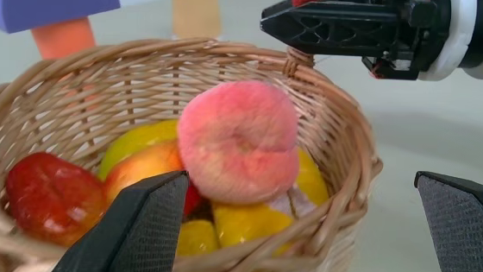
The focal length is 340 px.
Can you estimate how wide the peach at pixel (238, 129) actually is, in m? That'd be about 0.057 meters.
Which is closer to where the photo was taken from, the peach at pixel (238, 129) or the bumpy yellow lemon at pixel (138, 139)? The peach is closer to the camera.
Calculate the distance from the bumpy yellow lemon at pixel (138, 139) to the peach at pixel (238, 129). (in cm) Close to 12.1 centimeters.
